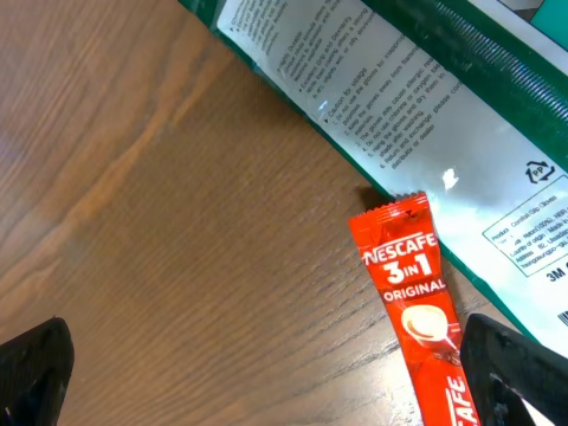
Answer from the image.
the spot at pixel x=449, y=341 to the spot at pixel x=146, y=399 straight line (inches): 7.8
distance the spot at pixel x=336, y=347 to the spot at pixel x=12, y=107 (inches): 11.4
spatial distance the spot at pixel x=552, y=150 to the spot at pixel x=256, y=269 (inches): 5.4
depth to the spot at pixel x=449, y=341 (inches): 6.2
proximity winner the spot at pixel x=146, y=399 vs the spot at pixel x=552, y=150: spot at pixel x=552, y=150
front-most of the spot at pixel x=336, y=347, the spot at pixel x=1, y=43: spot at pixel x=336, y=347
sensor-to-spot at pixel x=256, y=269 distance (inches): 8.1
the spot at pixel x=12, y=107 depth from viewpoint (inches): 10.9
